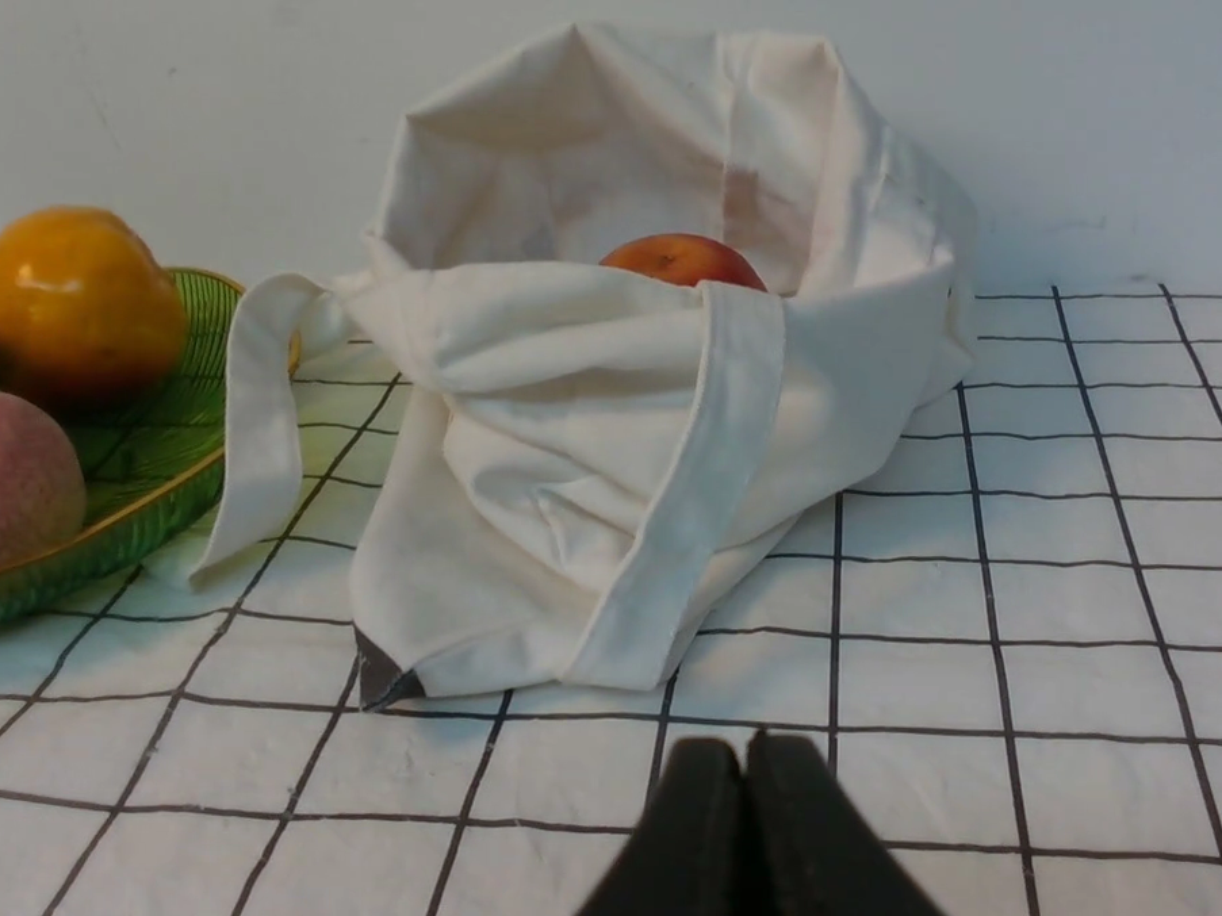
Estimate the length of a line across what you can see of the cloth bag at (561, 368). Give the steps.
Physical span ≈ 20.3 cm
Endpoints: (388, 179), (747, 572)
Span in the image = √((747 − 388)² + (572 − 179)²) = 532 px
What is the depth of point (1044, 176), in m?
0.571
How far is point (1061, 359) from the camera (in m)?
0.543
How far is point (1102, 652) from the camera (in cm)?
38.8
